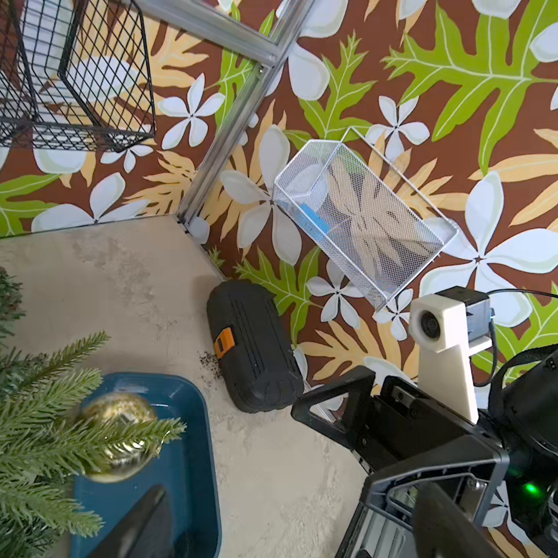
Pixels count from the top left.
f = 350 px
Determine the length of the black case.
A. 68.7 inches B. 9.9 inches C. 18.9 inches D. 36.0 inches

B. 9.9 inches

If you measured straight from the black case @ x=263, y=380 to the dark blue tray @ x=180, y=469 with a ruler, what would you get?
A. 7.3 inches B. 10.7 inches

A. 7.3 inches

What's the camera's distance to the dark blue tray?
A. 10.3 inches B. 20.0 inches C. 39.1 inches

B. 20.0 inches

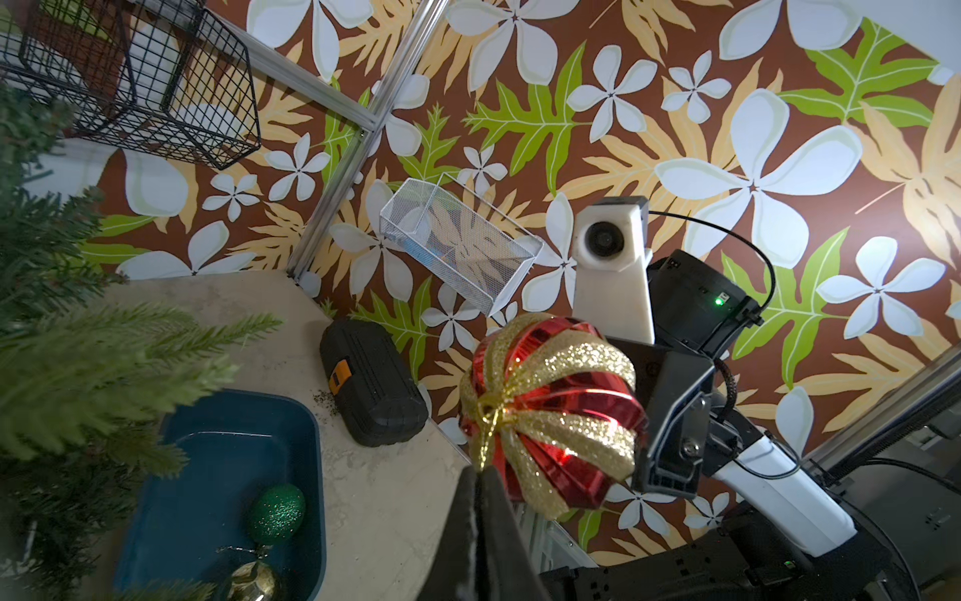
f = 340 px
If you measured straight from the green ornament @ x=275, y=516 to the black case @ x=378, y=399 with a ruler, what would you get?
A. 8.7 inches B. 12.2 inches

A. 8.7 inches

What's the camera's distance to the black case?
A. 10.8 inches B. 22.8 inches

B. 22.8 inches

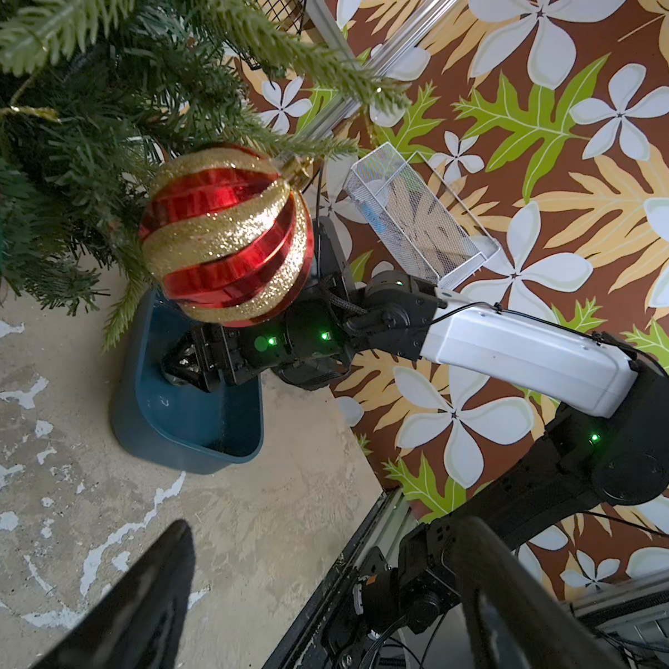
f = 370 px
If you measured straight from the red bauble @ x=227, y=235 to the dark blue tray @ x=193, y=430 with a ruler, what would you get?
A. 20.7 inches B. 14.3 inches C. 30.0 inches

B. 14.3 inches

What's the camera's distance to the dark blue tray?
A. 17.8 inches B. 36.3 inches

A. 17.8 inches

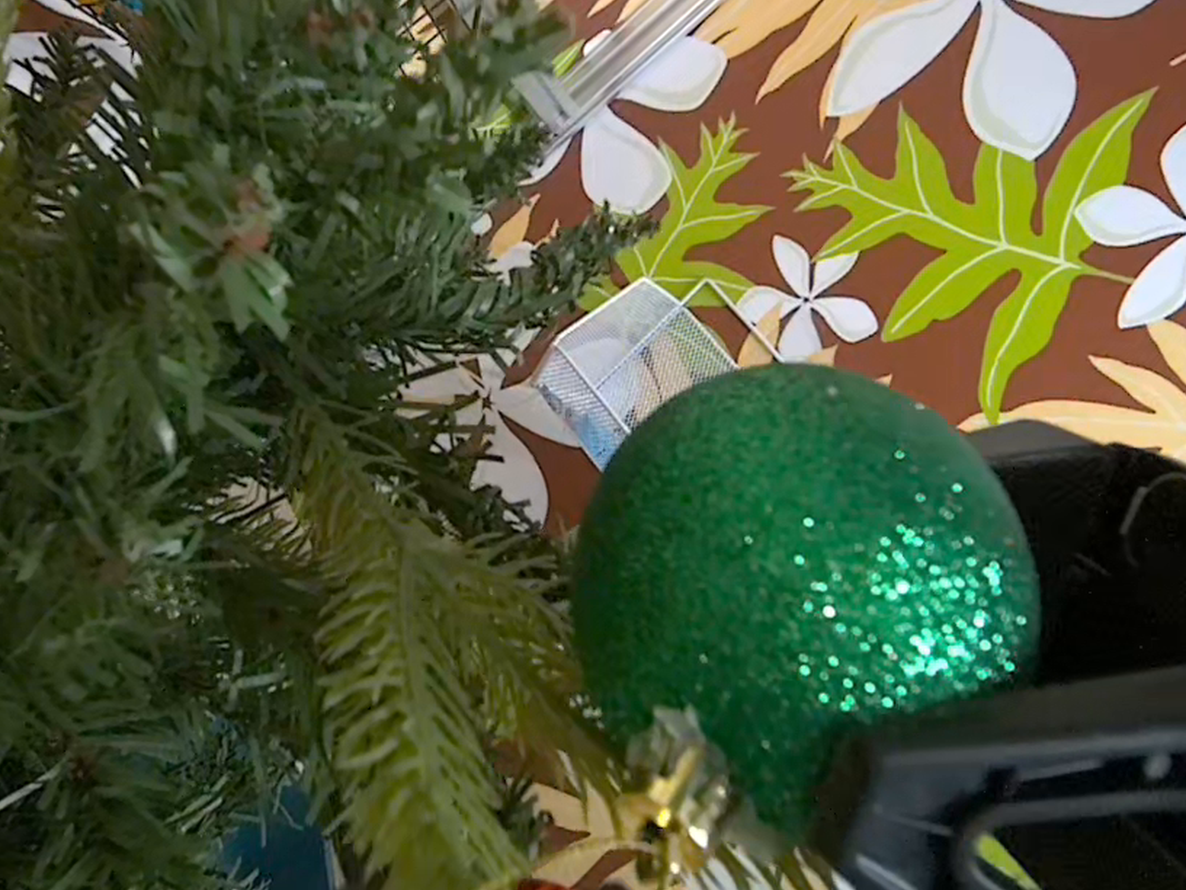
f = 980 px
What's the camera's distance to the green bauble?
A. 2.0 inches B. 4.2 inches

B. 4.2 inches

